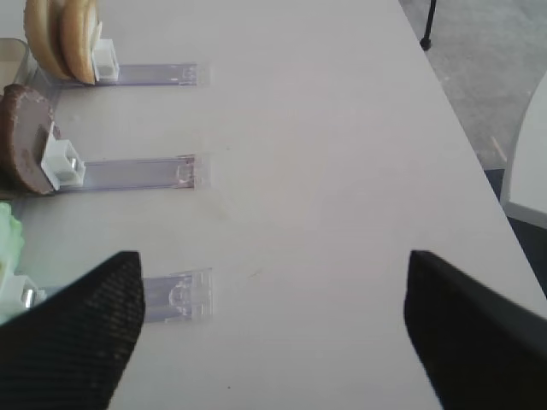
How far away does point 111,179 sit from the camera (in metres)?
0.34

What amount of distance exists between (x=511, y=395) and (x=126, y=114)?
1.249 ft

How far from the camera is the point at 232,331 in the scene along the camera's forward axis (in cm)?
27.9

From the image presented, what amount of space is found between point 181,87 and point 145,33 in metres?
0.10

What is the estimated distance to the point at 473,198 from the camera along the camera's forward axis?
0.37 metres

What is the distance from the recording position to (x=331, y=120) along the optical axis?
1.345 feet

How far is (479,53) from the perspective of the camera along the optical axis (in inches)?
70.48

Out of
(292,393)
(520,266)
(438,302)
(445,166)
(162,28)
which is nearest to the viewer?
(438,302)

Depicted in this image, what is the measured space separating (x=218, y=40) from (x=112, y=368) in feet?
1.41

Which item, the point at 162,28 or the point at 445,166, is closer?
the point at 445,166

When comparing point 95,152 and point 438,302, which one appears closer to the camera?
point 438,302

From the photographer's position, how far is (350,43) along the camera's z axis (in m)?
0.49

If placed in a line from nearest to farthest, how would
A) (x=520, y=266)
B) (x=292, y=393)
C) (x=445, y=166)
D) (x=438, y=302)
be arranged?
(x=438, y=302)
(x=292, y=393)
(x=520, y=266)
(x=445, y=166)

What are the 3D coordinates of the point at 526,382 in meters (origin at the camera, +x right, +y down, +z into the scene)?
(0.042, 0.032, 0.070)

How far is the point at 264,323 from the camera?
28.5 cm

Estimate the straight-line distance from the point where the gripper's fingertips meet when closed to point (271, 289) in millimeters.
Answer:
183

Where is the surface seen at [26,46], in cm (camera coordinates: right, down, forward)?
(-22.8, -13.3, 38.5)

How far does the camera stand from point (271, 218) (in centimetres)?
33.6

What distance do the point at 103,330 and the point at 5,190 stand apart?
24.7cm

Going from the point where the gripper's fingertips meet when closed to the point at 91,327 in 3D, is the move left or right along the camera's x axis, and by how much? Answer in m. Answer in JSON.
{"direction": "left", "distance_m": 0.039}

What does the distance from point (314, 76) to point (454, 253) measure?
23.1cm

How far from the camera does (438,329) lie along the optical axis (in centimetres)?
10.3

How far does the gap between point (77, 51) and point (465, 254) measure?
36.4 cm

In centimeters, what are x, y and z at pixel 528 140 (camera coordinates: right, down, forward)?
(28.3, -5.8, 47.1)

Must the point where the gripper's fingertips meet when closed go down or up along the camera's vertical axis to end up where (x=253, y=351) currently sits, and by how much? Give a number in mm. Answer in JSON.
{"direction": "down", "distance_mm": 79}

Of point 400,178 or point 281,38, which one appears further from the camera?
point 281,38

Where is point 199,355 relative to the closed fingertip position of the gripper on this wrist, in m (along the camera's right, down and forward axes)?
(-0.048, 0.080, 0.146)
